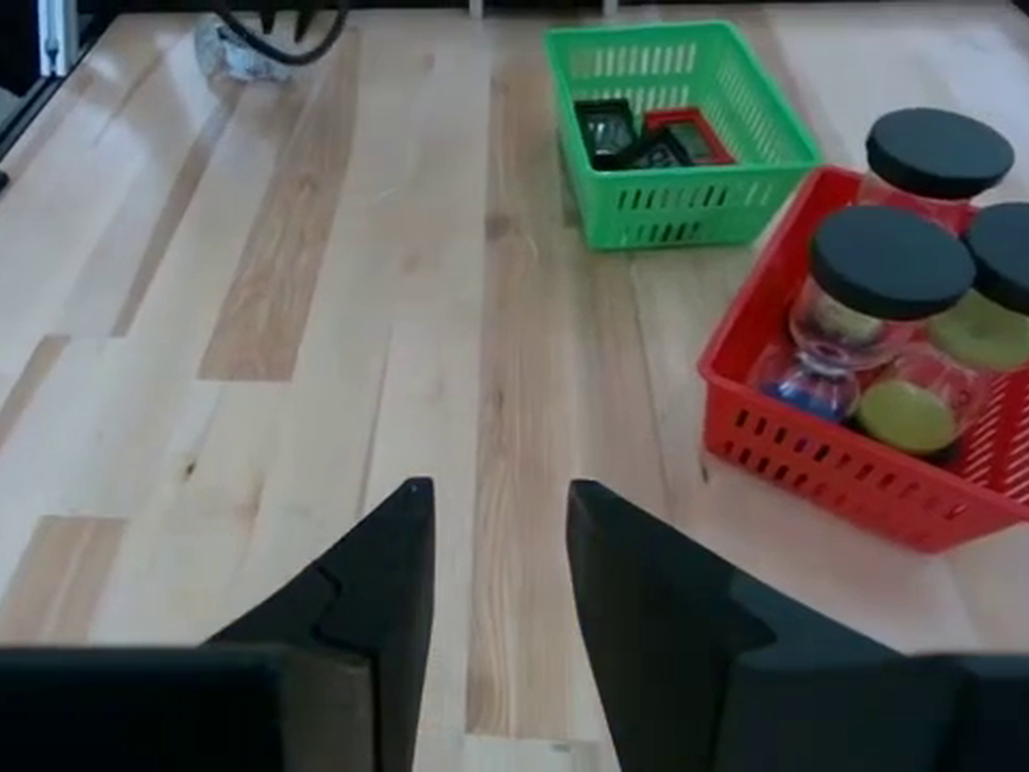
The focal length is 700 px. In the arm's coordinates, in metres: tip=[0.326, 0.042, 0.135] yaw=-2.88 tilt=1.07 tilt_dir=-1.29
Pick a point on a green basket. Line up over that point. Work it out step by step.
Green basket: pixel (672, 65)
Going straight down, the gripper lands at: (487, 754)
Error right in the picture ≈ 0.131 m
Error up in the picture ≈ 0.375 m
Picture right, in the arm's axes = (cos(yaw), sin(yaw)) = (cos(-2.88), sin(-2.88)) = (-0.966, -0.259)
Picture up, in the arm's axes = (-sin(yaw), cos(yaw)) = (0.259, -0.966)
Move = error right * picture right + error up * picture up = 0.131 * (-0.966, -0.259) + 0.375 * (0.259, -0.966) = (-0.029, -0.396) m
Goal = tip + move = (0.326, 0.042) + (-0.029, -0.396) = (0.297, -0.354) m
Distance to move = sqrt((-0.029)^2 + (-0.396)^2) = 0.397 m
Lined up before the move (within 0.02 m)? 0.397 >= 0.02, so no
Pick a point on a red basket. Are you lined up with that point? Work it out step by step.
Red basket: pixel (922, 505)
Going straight down, the gripper lands at: (487, 754)
Error right in the picture ≈ 0.152 m
Error up in the picture ≈ 0.068 m
Picture right, in the arm's axes = (cos(yaw), sin(yaw)) = (cos(-2.88), sin(-2.88)) = (-0.966, -0.259)
Picture up, in the arm's axes = (-sin(yaw), cos(yaw)) = (0.259, -0.966)
Move = error right * picture right + error up * picture up = 0.152 * (-0.966, -0.259) + 0.068 * (0.259, -0.966) = (-0.129, -0.105) m
Goal = tip + move = (0.326, 0.042) + (-0.129, -0.105) = (0.197, -0.063) m
Distance to move = sqrt((-0.129)^2 + (-0.105)^2) = 0.166 m
Lined up (within 0.02 m)? 0.166 >= 0.02, so no
